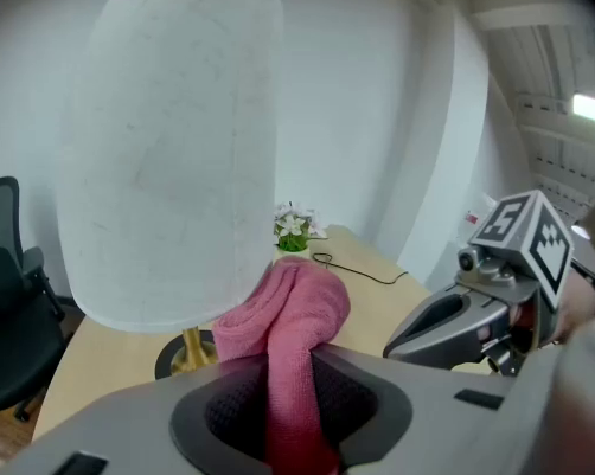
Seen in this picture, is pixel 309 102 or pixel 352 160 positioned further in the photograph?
pixel 352 160

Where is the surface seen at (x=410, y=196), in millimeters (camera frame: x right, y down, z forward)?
(734, -279, 1062)

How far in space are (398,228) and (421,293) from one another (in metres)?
0.66

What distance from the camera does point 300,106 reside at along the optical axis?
800 mm

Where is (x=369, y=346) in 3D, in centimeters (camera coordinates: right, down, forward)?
(15.4, 22.5, 32.2)

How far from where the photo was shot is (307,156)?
92.3 centimetres

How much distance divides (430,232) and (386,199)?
39.9 centimetres

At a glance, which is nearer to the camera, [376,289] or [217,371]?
[217,371]

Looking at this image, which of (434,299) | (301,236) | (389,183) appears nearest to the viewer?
(434,299)

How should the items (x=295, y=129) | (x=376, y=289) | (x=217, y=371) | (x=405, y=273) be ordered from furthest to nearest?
(x=295, y=129) > (x=405, y=273) > (x=376, y=289) > (x=217, y=371)

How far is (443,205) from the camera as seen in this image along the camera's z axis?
1.07m

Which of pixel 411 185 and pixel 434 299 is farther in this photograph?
pixel 411 185

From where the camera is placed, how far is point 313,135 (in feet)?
2.90

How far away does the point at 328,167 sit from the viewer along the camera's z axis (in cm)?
98.4

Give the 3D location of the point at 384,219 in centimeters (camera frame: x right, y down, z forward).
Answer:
(63.3, -13.6, 124.5)

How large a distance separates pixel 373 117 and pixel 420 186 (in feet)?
1.64

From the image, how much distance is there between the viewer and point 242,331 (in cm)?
9.3

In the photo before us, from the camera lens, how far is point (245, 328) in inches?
3.67

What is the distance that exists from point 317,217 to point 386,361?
410 millimetres

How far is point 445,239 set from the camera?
125.5 centimetres

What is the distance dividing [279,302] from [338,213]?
1.08 m

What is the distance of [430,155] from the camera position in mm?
923

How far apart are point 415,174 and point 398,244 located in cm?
46.9
